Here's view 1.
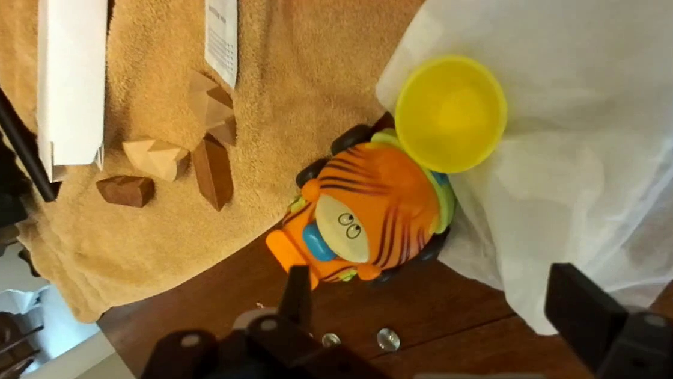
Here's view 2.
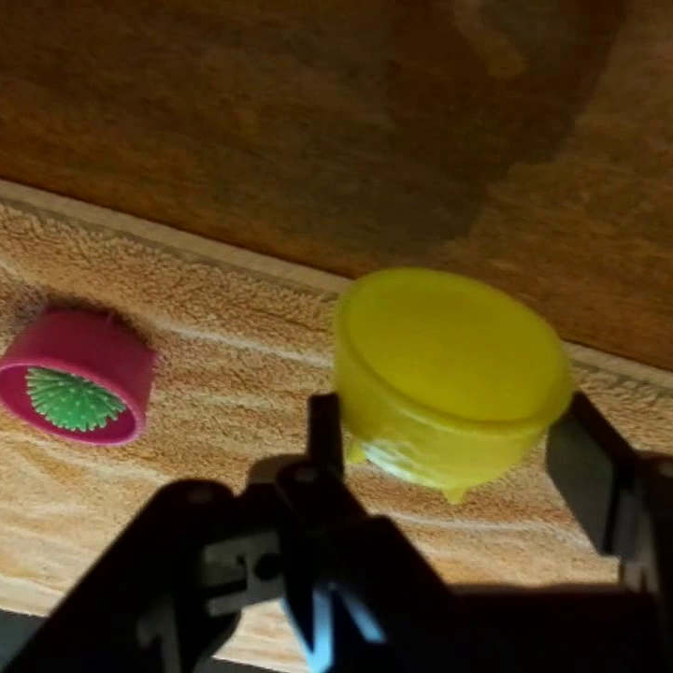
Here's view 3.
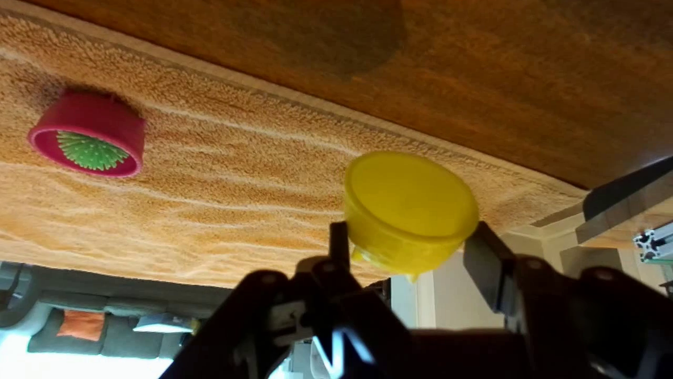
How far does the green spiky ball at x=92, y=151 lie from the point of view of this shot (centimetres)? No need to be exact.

24 centimetres

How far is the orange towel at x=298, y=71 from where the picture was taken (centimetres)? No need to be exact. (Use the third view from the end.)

31 centimetres

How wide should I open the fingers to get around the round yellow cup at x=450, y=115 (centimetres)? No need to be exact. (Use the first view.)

6 centimetres

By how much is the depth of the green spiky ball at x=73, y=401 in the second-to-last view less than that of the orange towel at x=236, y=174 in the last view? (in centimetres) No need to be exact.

5 centimetres

